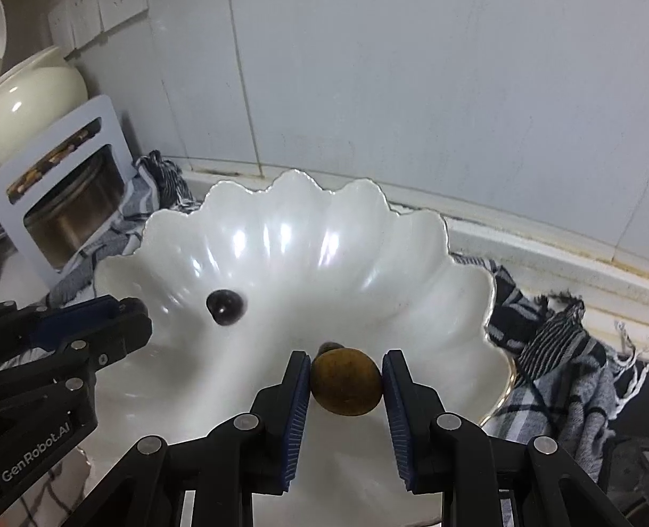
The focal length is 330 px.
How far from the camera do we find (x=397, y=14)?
0.165 meters

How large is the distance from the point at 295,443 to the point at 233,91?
0.933 feet

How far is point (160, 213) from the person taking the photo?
24.9cm

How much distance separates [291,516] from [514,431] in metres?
0.141

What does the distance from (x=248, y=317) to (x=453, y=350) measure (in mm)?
152

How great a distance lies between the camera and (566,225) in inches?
8.27

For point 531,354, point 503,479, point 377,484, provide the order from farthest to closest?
1. point 531,354
2. point 377,484
3. point 503,479

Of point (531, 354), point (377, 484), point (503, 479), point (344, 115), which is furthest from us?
point (344, 115)

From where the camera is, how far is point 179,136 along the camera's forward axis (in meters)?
0.331

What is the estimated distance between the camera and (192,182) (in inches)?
13.72

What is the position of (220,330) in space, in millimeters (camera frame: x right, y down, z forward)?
(-81, 51, 243)

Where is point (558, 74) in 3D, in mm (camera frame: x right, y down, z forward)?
(144, -122, 141)

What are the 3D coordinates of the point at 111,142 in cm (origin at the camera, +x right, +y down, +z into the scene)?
(-25.5, -14.3, 31.1)

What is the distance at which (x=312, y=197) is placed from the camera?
0.882 ft

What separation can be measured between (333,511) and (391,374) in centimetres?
10.4

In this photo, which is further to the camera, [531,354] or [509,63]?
[531,354]

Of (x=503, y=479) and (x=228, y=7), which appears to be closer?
(x=503, y=479)

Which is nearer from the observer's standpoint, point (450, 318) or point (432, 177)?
point (450, 318)

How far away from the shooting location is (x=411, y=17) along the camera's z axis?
0.533ft

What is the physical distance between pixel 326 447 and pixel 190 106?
1.078ft

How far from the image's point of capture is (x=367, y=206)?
0.832 ft

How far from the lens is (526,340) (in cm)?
19.5

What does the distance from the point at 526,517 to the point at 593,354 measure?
0.567 feet
